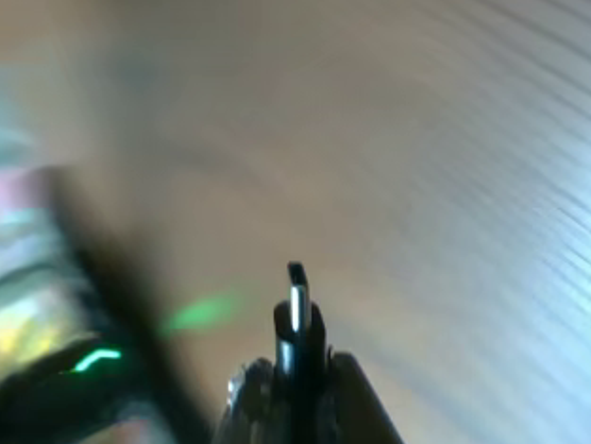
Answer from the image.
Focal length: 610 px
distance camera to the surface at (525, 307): 5.8 inches.
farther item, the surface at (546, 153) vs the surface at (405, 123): The surface at (405, 123).
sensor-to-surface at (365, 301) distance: 8.0 inches.
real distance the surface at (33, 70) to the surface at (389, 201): 16.5 inches.
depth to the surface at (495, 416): 6.7 inches.
